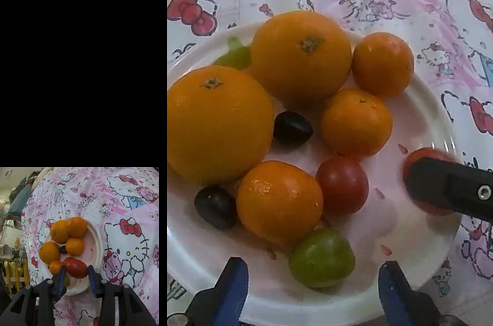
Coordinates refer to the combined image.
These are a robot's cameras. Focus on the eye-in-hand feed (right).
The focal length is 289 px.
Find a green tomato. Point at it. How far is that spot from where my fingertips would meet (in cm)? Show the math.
Where the fingertips would meet: pixel (311, 268), depth: about 13.1 cm
Green tomato: pixel (321, 258), depth: about 13.4 cm
Ahead = object depth - fingertip depth = 13.4 - 13.1 = 0.3 cm
Right of the fingertips: about 0.5 cm
Down from the fingertips: about -0.4 cm
Straight-line distance = sqrt(ahead^2 + right^2 + down^2) = sqrt(0.3^2 + 0.5^2 + (-0.4)^2) = 0.7 cm
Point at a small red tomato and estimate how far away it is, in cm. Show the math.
Pixel: (341, 184)
Edge pixels: (336, 156), (351, 214)
Span in pixels = sqrt((351 - 336)^2 + (214 - 156)^2) = 60 px
Real span: about 3.2 cm
Depth = focal length * real span / span in pixels = 289 * 3.2 / 60 = 15.4 cm
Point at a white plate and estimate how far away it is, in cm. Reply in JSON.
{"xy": [432, 113], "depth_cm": 18.1}
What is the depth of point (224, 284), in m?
0.10
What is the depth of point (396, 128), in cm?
18.9
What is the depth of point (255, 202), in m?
0.13
